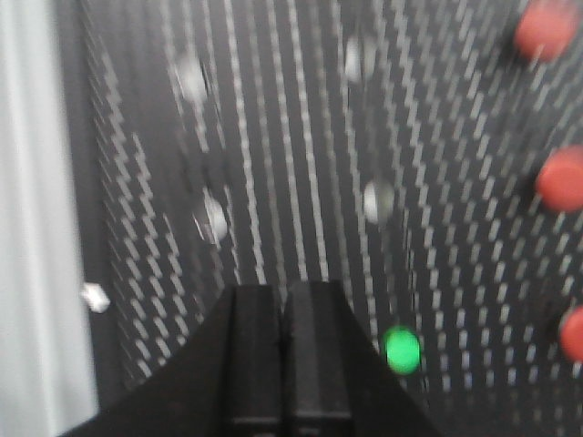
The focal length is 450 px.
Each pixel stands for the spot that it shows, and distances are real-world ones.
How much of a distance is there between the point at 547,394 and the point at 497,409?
38 millimetres

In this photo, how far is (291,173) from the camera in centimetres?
33.8

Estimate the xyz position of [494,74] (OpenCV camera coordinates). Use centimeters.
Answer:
(15.4, -9.1, 32.8)

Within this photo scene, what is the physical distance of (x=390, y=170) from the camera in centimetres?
33.2

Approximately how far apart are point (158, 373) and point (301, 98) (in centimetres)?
28.4

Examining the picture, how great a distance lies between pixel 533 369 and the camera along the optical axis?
33.2 centimetres

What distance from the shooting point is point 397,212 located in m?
0.33

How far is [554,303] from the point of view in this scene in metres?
0.33

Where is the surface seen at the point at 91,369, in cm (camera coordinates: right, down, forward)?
(-14.3, 12.8, 33.9)

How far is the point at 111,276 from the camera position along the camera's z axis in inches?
13.73

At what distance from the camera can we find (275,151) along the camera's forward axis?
1.110ft

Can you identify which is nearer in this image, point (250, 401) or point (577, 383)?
point (250, 401)

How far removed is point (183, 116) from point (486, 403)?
311 mm

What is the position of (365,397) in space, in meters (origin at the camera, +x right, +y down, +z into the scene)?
(0.013, 0.031, 0.072)

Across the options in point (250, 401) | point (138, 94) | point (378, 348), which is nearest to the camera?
point (250, 401)

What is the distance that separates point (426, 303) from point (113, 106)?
281 millimetres

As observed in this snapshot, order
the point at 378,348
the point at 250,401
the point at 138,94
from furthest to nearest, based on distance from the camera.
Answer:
1. the point at 138,94
2. the point at 378,348
3. the point at 250,401

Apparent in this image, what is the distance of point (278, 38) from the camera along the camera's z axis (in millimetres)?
337

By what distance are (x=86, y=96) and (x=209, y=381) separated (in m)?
0.33

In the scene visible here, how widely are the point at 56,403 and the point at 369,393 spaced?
0.33 metres

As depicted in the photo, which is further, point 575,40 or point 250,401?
point 575,40

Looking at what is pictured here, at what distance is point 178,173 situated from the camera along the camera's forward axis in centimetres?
34.5
